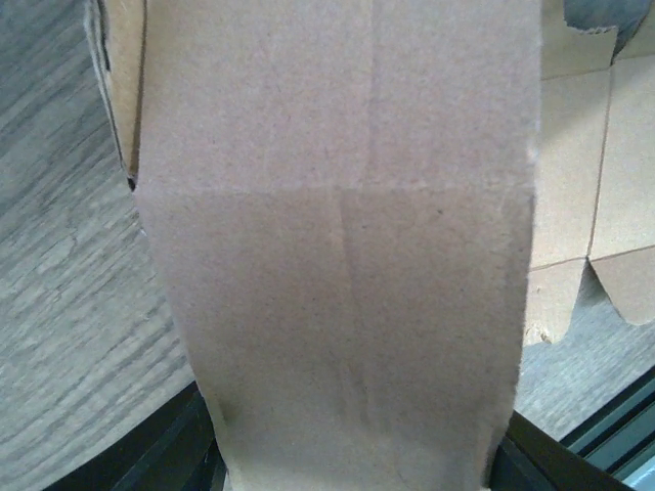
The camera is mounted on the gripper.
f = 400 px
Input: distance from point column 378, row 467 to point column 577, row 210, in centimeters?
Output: 19.2 cm.
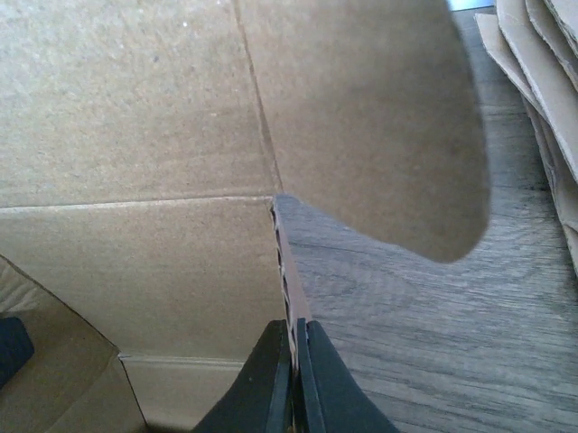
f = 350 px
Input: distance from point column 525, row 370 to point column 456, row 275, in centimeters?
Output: 5.7 cm.
